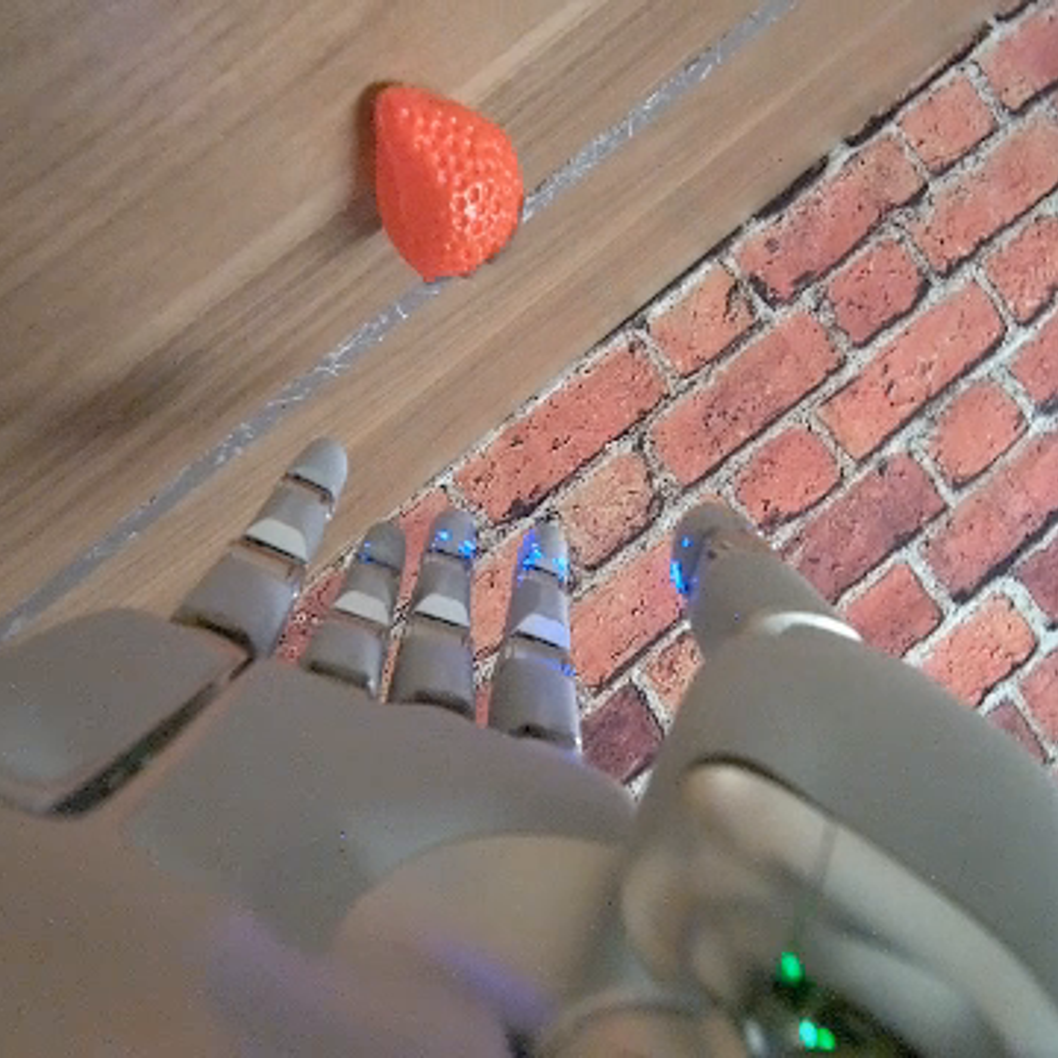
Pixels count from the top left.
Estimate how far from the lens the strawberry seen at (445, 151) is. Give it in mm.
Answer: 170
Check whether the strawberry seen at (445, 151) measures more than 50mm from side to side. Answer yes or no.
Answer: no
